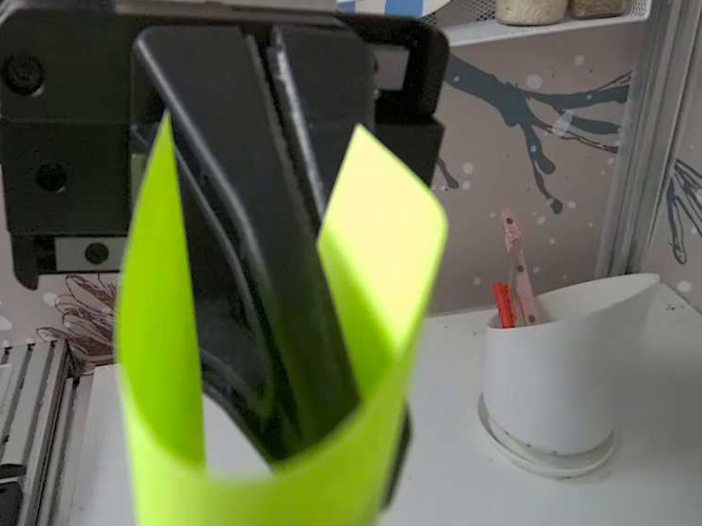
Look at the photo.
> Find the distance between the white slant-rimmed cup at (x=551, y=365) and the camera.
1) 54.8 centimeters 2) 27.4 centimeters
1) 54.8 centimeters
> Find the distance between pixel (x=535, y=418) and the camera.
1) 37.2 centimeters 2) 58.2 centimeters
2) 58.2 centimeters
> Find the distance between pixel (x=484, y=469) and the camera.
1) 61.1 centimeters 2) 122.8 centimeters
1) 61.1 centimeters
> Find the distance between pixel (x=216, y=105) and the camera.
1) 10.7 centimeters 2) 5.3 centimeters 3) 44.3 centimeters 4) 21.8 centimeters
1) 10.7 centimeters
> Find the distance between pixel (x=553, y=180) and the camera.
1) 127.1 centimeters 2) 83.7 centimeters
2) 83.7 centimeters
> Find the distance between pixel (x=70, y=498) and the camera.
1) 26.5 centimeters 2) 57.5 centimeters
2) 57.5 centimeters
